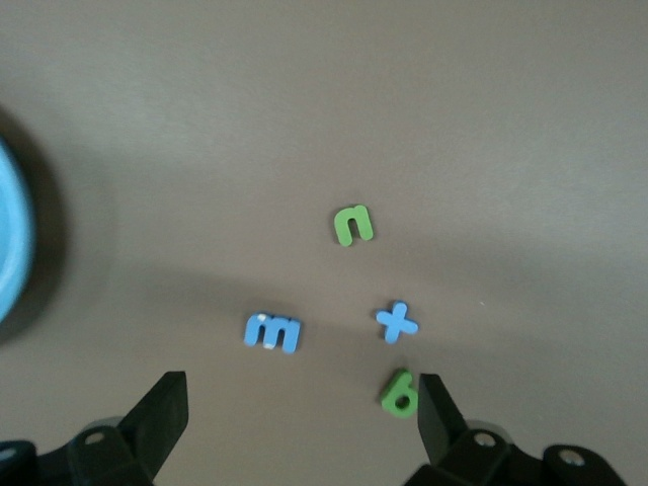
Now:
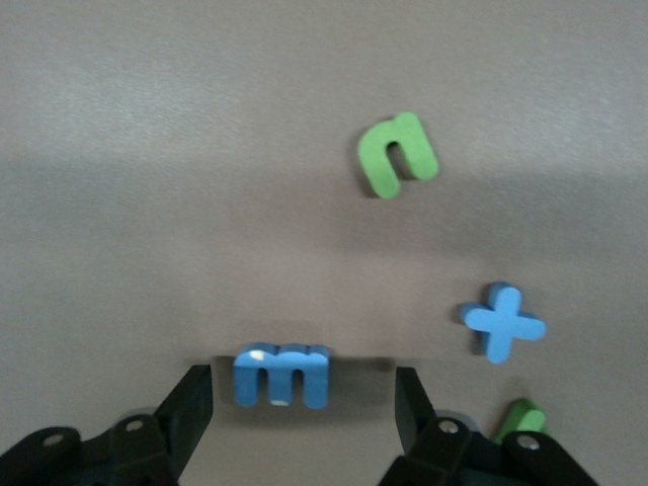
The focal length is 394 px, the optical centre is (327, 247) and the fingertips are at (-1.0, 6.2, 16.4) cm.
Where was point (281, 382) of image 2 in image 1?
[272, 335]
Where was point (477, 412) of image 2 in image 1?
[377, 372]
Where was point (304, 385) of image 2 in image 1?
[284, 338]
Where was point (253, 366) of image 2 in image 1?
[258, 323]
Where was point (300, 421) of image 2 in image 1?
[277, 360]
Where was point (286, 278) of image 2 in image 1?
[284, 278]
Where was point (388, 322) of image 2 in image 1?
[335, 312]
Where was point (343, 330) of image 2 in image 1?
[310, 311]
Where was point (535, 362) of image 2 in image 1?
[410, 347]
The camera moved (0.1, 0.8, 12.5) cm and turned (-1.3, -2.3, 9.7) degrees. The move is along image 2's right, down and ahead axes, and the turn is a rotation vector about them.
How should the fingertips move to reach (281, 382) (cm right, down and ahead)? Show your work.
Match in image 1: (272, 335)
Lens distortion: small
With the camera's turn undone = (272, 335) rotated by (1.3, 2.3, -9.7) degrees = (303, 332)
Shift in y = 332 − 382 = -50 px
Pixels from centre = 332 − 247 = 85 px
Depth = (focal length × move down − pixels from centre × move ahead) ÷ shift = (394 × 0.8 − 85 × 12.5) ÷ (-50) = (315.2 − 1062.5) ÷ (-50) = -747.3 ÷ (-50) = 14.9 cm
Right of the camera = (x − centre x) × depth ÷ focal length = (281 − 327) × 14.9 ÷ 394 = -1.7 cm
Down from the camera = (y − centre y) × depth ÷ focal length = (382 − 247) × 14.9 ÷ 394 = 5.1 cm
From the fingertips = (right, down, depth) − fingertips = (-1.7, 5.1, 14.9) − (-1.0, 6.2, 16.4) = (-0.7, -1.1, -1.5) cm
Is that point where the fingertips would close? maybe
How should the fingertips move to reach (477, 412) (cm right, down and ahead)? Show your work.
Match in image 1: (377, 372)
Lens distortion: small
With the camera's turn undone = (377, 372) rotated by (1.3, 2.3, -9.7) degrees = (412, 352)
Shift in x = 412 − 477 = -65 px
Pixels from centre = 412 − 327 = 85 px
Depth = (focal length × move right − pixels from centre × move ahead) ÷ shift = (394 × 0.1 − 85 × 12.5) ÷ (-65) = (39.4 − 1062.5) ÷ (-65) = -1023.1 ÷ (-65) = 15.7 cm
Right of the camera = (x − centre x) × depth ÷ focal length = (477 − 327) × 15.7 ÷ 394 = 6.0 cm
Down from the camera = (y − centre y) × depth ÷ focal length = (412 − 247) × 15.7 ÷ 394 = 6.6 cm
From the fingertips = (right, down, depth) − fingertips = (6.0, 6.6, 15.7) − (-1.0, 6.2, 16.4) = (7.0, 0.4, -0.7) cm
Is that point where the fingertips would close? no
